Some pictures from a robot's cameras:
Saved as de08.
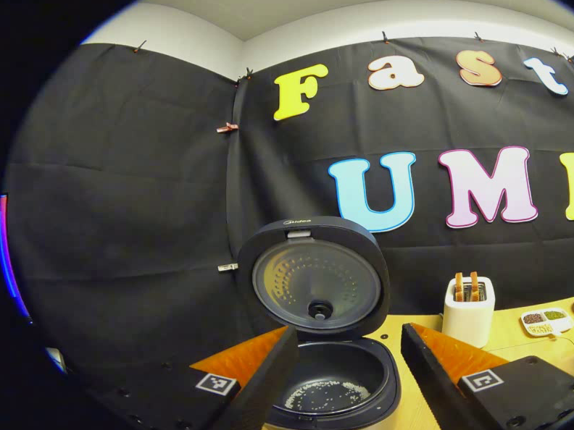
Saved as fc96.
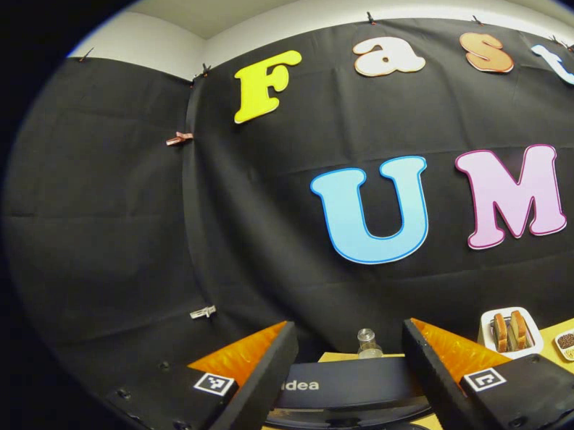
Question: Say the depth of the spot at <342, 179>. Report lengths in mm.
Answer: Approx. 648 mm

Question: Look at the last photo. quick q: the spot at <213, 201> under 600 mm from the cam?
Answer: No

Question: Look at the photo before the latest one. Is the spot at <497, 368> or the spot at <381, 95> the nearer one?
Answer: The spot at <497, 368>

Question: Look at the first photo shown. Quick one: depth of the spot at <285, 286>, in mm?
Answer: Approx. 388 mm

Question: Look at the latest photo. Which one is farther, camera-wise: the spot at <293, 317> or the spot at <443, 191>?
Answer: The spot at <293, 317>

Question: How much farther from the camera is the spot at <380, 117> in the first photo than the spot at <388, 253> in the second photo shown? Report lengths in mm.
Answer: 207 mm

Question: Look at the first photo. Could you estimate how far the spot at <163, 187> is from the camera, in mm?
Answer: Approx. 844 mm

